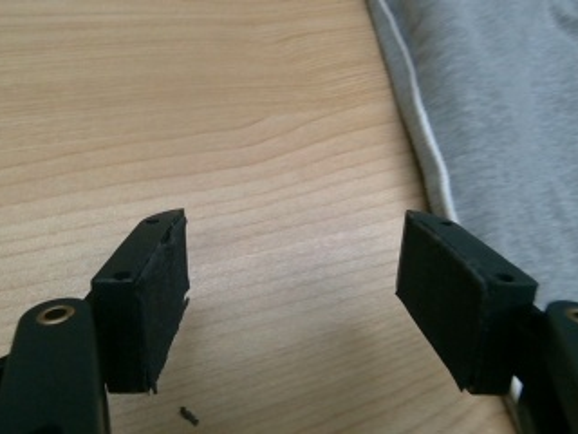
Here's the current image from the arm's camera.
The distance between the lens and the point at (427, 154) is 155 millimetres.
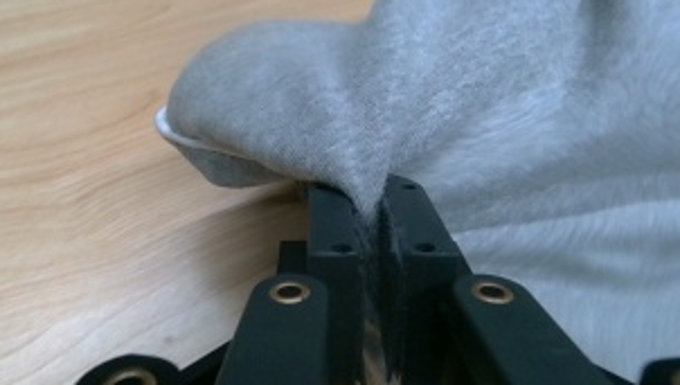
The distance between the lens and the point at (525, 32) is 151 millimetres.
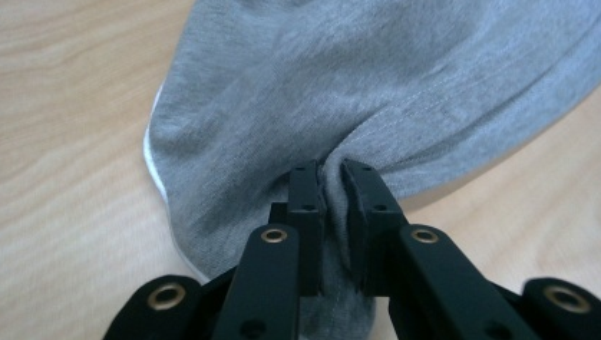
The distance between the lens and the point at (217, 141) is 104 millimetres.
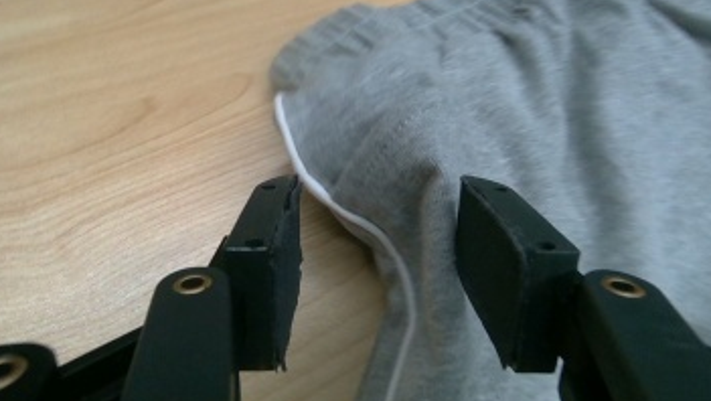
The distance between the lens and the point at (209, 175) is 166 millimetres.
